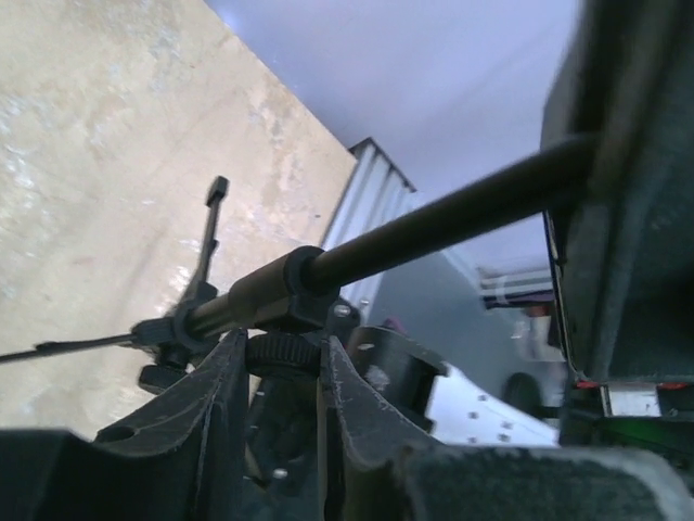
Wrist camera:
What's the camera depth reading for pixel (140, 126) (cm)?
~38.6 centimeters

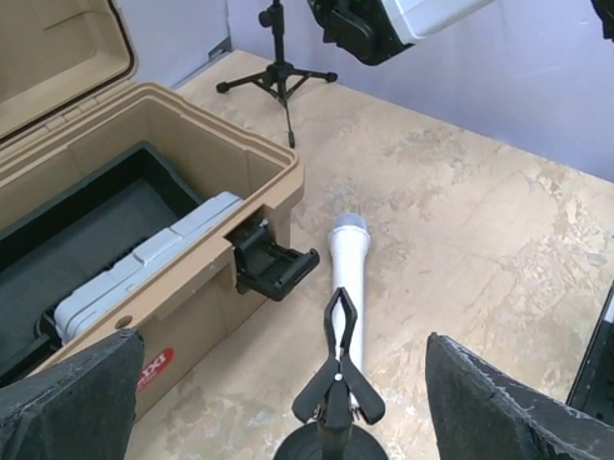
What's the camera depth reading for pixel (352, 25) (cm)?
~53.0 centimeters

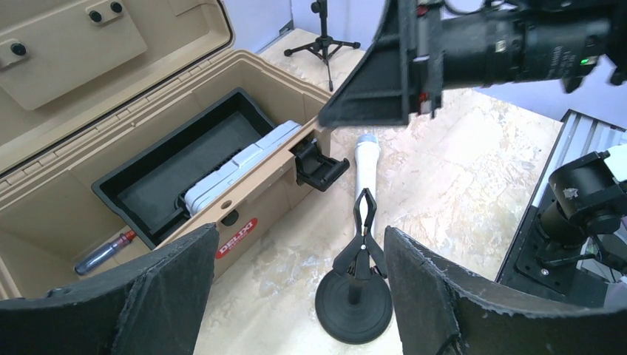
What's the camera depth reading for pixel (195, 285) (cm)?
~11.7 centimeters

